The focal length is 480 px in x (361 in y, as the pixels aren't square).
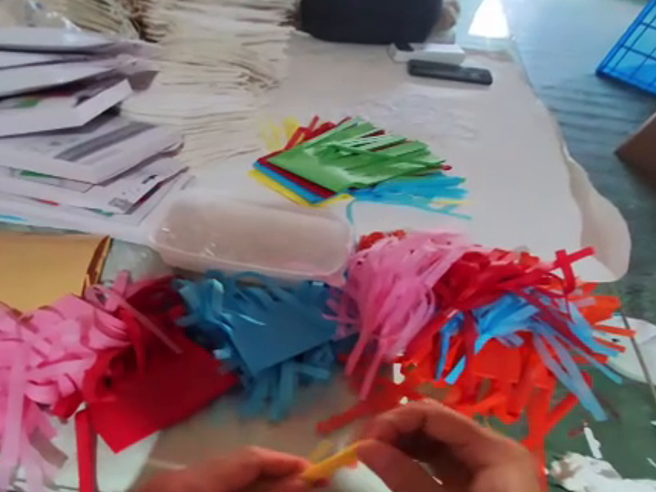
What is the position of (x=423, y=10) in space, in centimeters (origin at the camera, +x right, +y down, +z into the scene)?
(18.3, -63.4, 114.0)

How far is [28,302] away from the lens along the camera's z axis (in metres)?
0.40

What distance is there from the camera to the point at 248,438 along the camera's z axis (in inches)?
14.49

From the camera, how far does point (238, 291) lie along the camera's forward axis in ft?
1.41

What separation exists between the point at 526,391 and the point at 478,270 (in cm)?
14.1

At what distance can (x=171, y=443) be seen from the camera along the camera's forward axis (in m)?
0.35

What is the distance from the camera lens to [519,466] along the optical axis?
22.8cm

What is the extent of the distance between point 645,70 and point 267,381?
3.90 meters

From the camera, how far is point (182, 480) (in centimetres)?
21.4

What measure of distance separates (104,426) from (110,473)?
4.6 centimetres

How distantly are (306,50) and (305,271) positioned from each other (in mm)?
816

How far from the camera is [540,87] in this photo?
326.2 centimetres

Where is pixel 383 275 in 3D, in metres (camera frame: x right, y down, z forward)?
(0.047, 0.038, 0.445)

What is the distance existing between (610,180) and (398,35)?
178.6 cm

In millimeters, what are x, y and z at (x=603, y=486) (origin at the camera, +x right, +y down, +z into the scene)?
(204, 239, 364)

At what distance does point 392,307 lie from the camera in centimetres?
44.0

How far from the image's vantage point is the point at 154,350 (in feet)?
1.23

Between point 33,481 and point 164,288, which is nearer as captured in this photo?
point 33,481

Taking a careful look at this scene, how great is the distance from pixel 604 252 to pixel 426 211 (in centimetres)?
21.3
